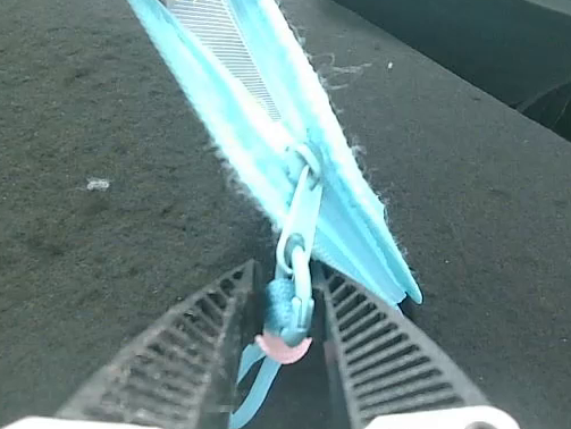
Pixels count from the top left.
1. Of the spot at [69, 70] and the spot at [171, 229], which is a longer way from the camera?
A) the spot at [171, 229]
B) the spot at [69, 70]
B
2. For this photo, is the spot at [564, 342] or the spot at [455, 127] closer to the camera?
A) the spot at [564, 342]
B) the spot at [455, 127]
A
3. What distance separates the spot at [124, 152] from the camera?
A) 19.2 cm
B) 31.7 cm
B
4. please estimate depth for the spot at [143, 279]
A) 26.5 cm
B) 14.6 cm
A
5. Along the viewing direction, how far away is the spot at [546, 386]?
A) 27.8 cm
B) 15.4 cm
A
6. The spot at [564, 342] to the spot at [171, 229], how far?
A) 23.5 cm
B) 36.2 cm
A
7. How far from the spot at [124, 152] is the spot at [455, 127]?
A) 122.9 cm
B) 11.6 cm
C) 55.9 cm
D) 25.4 cm
D
